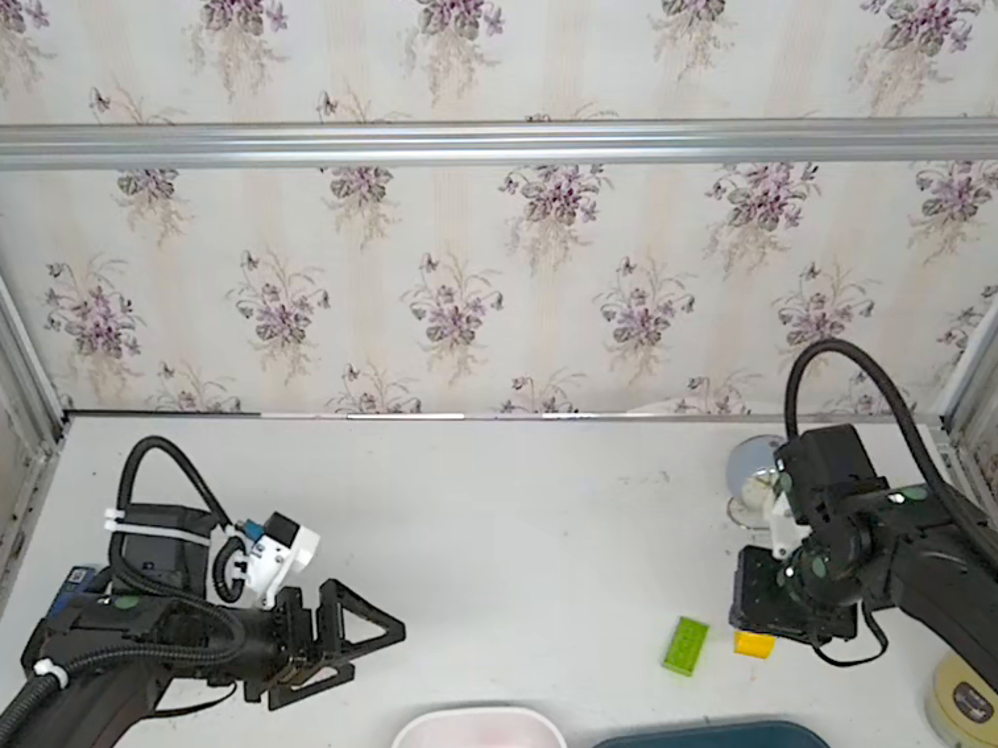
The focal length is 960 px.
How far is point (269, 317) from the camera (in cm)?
119.3
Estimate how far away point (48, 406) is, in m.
1.23
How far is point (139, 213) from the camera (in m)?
1.10
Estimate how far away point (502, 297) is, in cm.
117.7
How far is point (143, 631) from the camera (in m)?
0.60
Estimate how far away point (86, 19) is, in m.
0.95
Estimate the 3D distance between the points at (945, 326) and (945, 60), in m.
0.35
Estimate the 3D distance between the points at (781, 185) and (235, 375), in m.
0.70
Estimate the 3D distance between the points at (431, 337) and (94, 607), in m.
0.68
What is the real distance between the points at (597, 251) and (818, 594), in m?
0.56
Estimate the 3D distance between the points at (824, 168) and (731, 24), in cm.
20.1
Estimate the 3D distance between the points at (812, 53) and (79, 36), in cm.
73.0
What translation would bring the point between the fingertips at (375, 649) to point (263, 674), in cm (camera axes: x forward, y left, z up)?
-7.3, 7.9, -0.9
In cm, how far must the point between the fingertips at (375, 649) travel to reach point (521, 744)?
18.7
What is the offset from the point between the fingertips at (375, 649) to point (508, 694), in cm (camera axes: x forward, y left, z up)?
17.4, -11.8, -7.0
